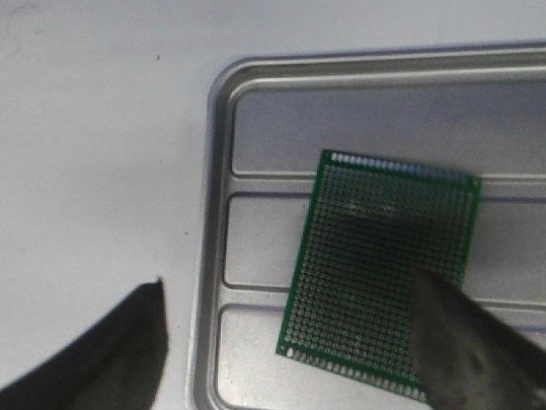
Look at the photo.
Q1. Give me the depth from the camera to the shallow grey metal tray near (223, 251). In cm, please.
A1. About 20.6 centimeters.

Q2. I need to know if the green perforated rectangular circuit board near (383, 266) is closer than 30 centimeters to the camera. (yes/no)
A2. Yes.

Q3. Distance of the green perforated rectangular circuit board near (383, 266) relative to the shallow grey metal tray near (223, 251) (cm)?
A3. About 6.4 centimeters.

